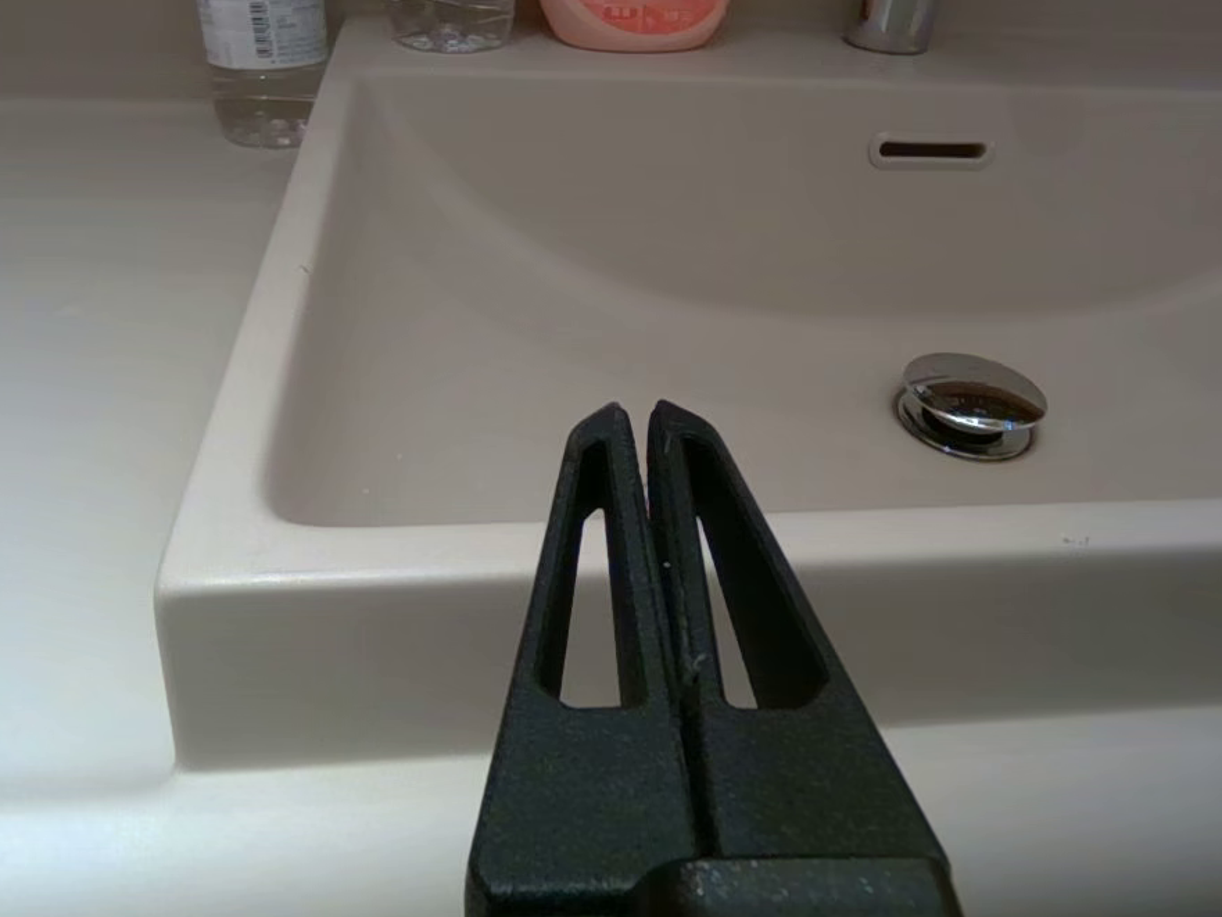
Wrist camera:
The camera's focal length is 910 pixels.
the chrome drain plug at (971, 404) measured width = 65 millimetres
the chrome drain plug at (971, 404) depth estimate = 414 millimetres
